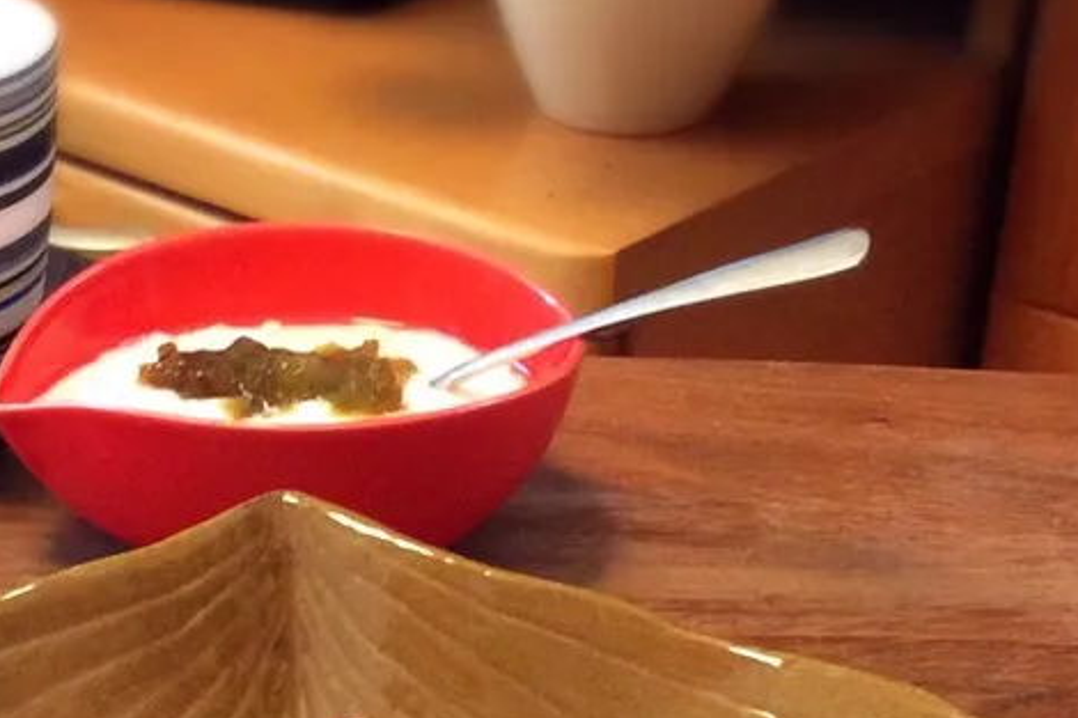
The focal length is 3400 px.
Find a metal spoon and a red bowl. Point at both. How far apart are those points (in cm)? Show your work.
Metal spoon: at (686, 292), depth ≈ 70.1 cm
Red bowl: at (258, 455), depth ≈ 65.0 cm
Offset in the image plane ≈ 9.7 cm
Depth offset = 70.1 - 65.0 = 5.1 cm
Distance = √(offset in the image plane² + depth offset²) = √(9.7² + 5.1²) = 11.0 cm
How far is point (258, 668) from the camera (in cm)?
61.0
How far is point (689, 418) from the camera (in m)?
0.74
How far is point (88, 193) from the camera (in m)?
1.05
